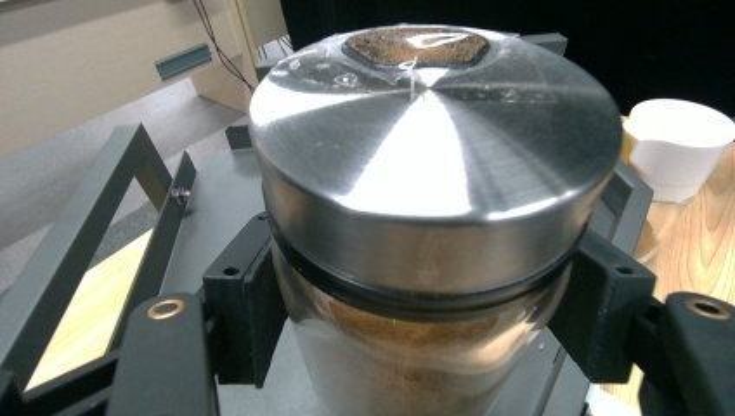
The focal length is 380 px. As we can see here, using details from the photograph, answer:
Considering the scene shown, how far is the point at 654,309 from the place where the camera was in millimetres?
70

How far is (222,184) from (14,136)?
4.191 feet

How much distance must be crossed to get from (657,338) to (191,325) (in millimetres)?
79

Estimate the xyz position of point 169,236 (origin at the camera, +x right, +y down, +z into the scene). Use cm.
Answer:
(-8.7, 1.2, 16.5)

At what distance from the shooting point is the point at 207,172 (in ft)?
0.677

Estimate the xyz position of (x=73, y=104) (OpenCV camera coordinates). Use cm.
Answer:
(-85.9, -30.3, 108.9)

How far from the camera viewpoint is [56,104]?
3.501ft

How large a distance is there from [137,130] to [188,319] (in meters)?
0.122

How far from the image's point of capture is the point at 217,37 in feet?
4.177

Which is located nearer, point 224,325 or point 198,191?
point 224,325

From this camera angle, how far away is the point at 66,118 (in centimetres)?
110.1

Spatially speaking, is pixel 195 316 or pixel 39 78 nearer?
pixel 195 316

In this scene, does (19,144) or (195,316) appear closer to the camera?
(195,316)

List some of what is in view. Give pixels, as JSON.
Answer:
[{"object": "shiny metal lid", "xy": [432, 148]}]

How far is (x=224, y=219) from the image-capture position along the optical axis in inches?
7.17

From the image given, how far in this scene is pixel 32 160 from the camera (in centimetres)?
164.8

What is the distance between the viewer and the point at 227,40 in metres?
1.307

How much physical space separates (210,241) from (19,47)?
121.5 cm
